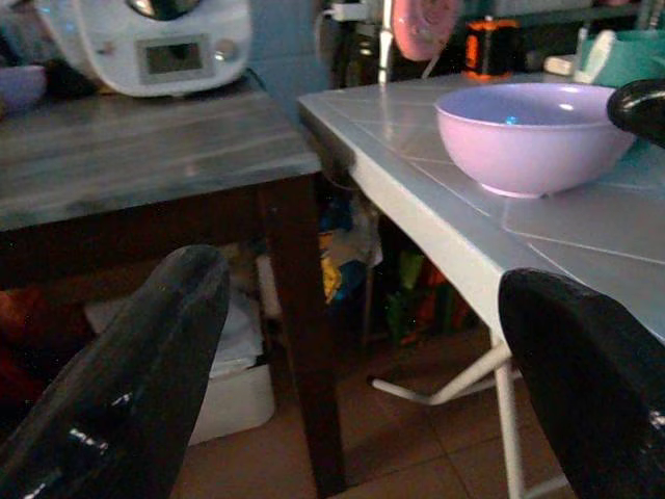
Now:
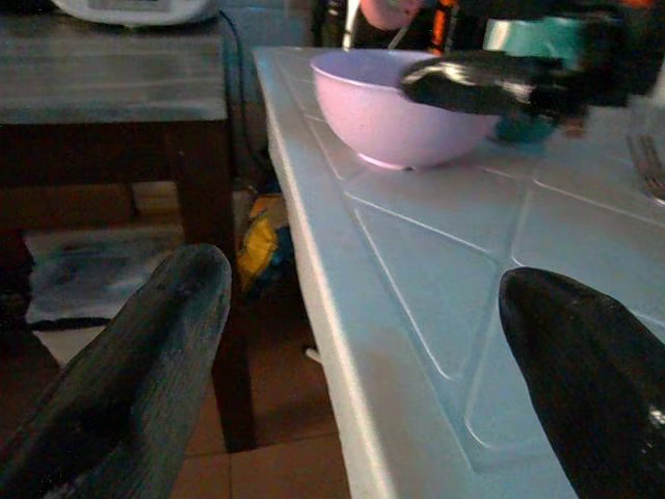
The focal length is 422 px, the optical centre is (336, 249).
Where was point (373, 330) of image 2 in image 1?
hidden
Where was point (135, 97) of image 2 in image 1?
[233, 163]
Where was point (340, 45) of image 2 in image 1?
[374, 81]
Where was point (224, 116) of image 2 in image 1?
[320, 169]
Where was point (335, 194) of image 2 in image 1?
[496, 232]
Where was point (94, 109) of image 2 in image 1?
[200, 182]
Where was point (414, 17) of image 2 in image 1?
[446, 45]
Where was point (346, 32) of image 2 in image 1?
[381, 69]
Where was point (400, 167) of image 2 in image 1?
[538, 196]
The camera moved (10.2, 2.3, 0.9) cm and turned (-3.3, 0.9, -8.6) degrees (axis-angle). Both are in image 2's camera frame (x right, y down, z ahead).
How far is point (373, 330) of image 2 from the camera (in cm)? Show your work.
Match in image 1: hidden, so can't triangulate
Estimated depth ≈ 17.0 cm
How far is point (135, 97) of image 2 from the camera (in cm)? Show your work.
Match in image 1: (233, 163)
Lens distortion: small
With the camera's turn undone = (233, 163) rotated by (3.3, -0.9, 8.6) degrees = (241, 122)
Parallax in x = 241 − 135 = 106 px
Pixels from centre = 241 − 336 = -95 px
Depth = (focal length × move right − pixels from centre × move ahead) / parallax = (422 × 10.2 − (-95) × 0.9) / 106 = (4304.4 − (-85.5)) / 106 = 4389.9 / 106 = 41.4 cm
